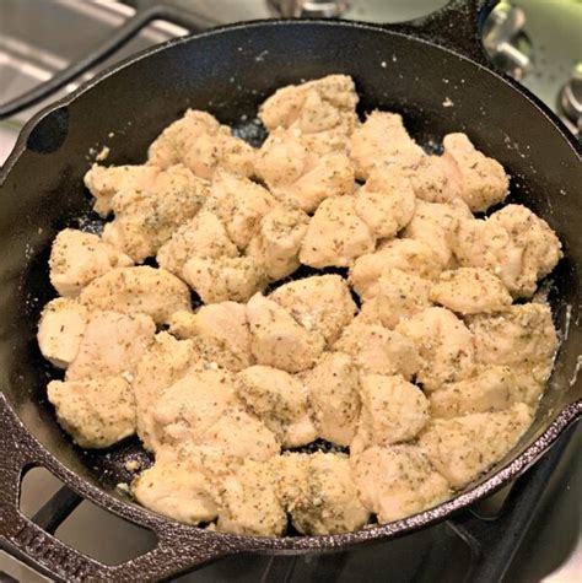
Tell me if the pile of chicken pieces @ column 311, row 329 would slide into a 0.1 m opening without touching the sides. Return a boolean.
false

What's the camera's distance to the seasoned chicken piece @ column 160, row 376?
approx. 0.671 m

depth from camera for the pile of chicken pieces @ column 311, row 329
approx. 0.685 m

